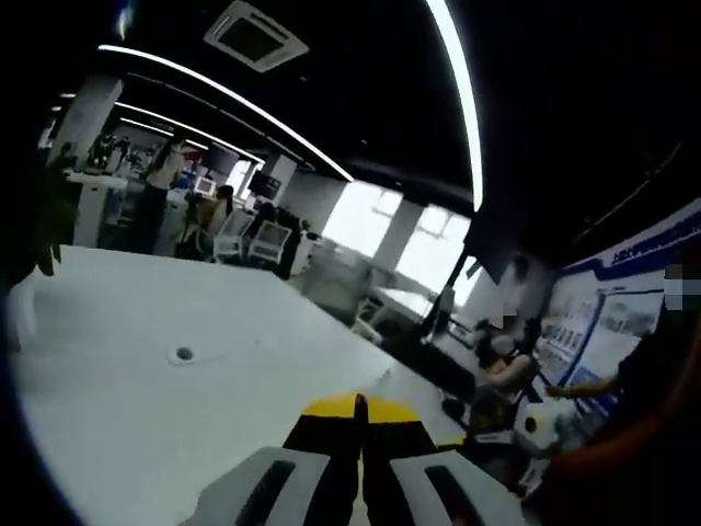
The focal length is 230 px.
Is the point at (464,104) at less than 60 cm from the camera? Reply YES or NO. NO
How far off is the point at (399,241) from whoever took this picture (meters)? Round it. 5.06 m
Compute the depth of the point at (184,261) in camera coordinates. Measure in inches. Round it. 30 in
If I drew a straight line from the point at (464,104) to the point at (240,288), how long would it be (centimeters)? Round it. 198 cm
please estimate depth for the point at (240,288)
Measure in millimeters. 817 mm
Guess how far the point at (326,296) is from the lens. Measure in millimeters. 1592 mm
